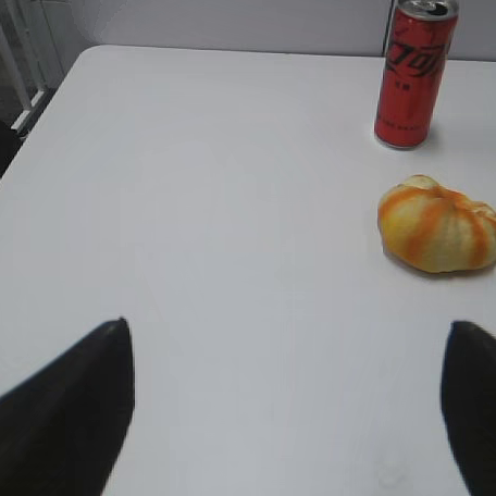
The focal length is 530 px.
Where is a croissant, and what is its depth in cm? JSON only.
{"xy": [442, 224], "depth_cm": 39.8}
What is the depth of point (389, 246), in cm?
42.0
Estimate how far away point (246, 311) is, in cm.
38.8
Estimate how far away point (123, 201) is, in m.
0.466
